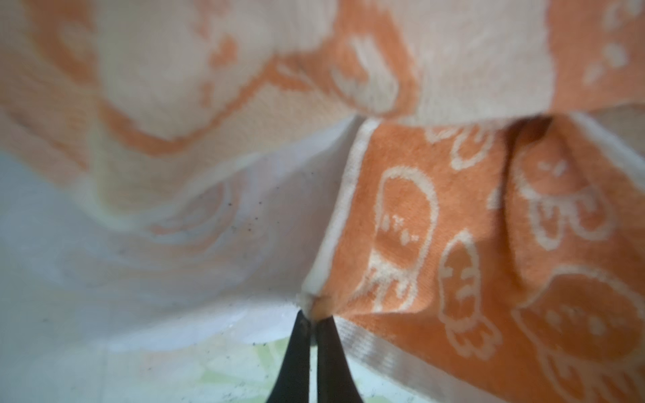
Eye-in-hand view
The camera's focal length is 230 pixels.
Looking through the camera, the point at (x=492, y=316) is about 11 centimetres away.
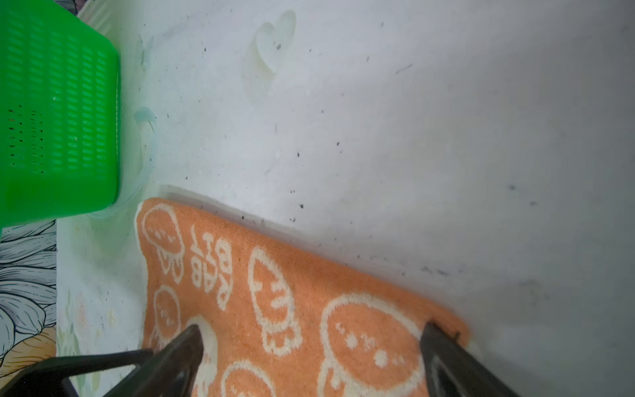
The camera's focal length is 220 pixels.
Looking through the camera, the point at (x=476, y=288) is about 9 centimetres away.
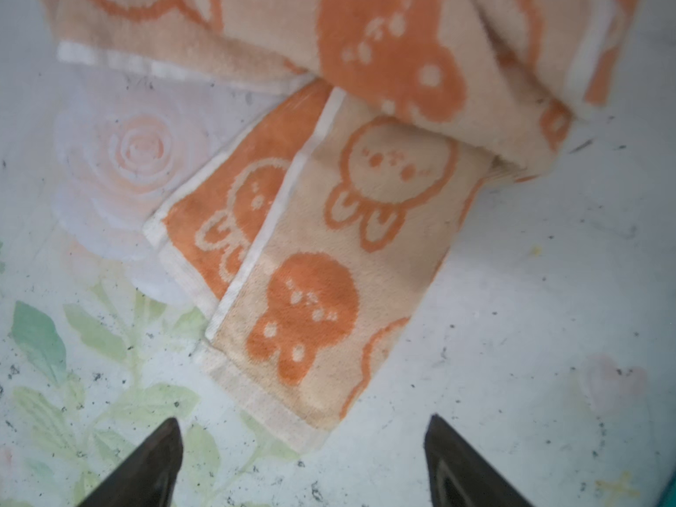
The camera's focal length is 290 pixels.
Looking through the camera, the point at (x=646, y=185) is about 16 centimetres away.
